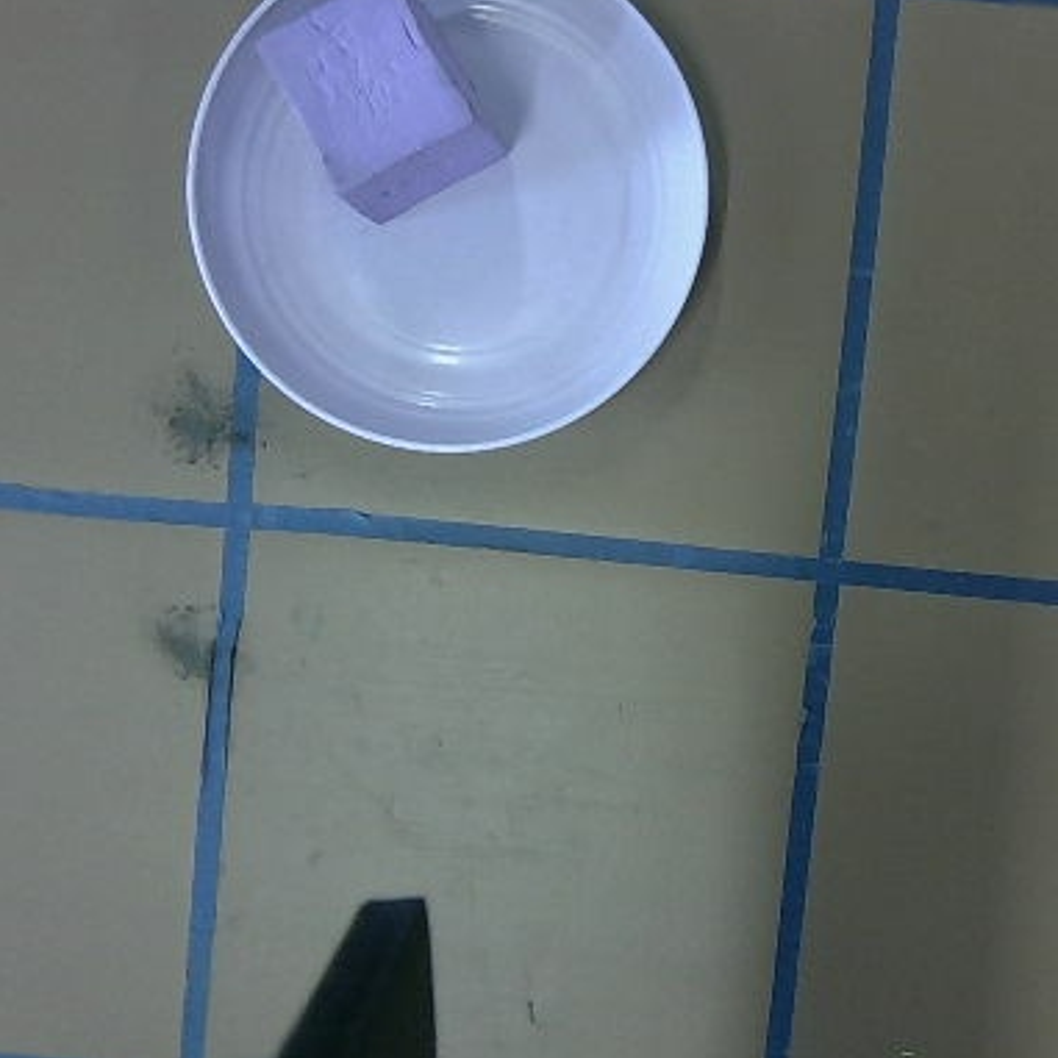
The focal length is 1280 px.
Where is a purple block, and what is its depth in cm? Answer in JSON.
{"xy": [367, 76], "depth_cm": 45.1}
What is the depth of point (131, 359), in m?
0.517
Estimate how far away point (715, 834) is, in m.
0.528
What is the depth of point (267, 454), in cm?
52.0
